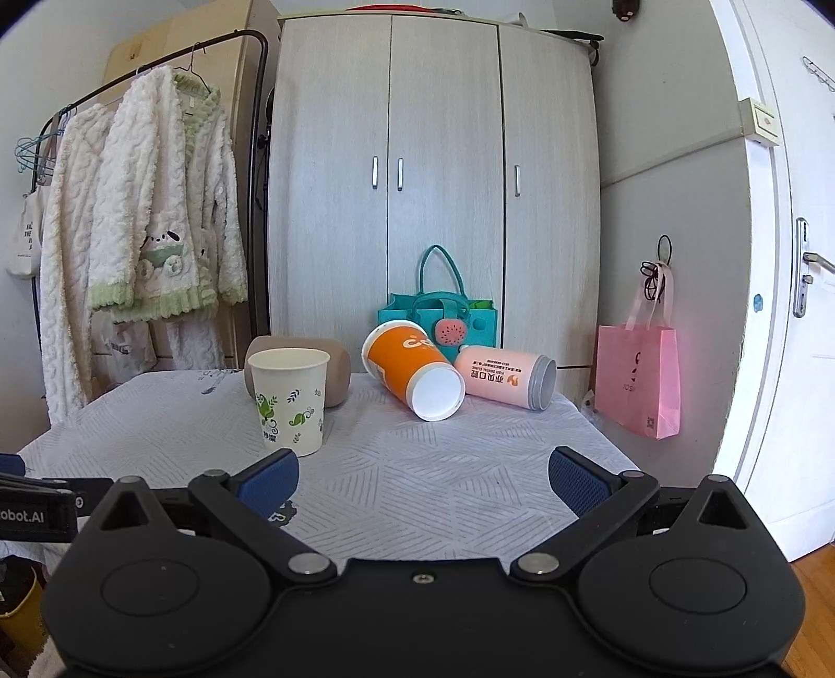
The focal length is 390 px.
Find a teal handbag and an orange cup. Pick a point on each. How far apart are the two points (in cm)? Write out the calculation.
Teal handbag: pixel (453, 321), depth ≈ 93.3 cm
Orange cup: pixel (398, 351), depth ≈ 42.4 cm
Offset across the image ≈ 13.6 cm
Depth offset = 93.3 − 42.4 = 50.9 cm
Total distance = √(offset across the image² + depth offset²) = √(13.6² + 50.9²) = 52.7 cm
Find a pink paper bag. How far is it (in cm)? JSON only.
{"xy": [636, 387], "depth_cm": 88.8}
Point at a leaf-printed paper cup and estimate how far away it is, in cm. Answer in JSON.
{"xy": [288, 377], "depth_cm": 28.2}
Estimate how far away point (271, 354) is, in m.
0.328
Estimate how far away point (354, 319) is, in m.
1.124
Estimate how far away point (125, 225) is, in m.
0.578
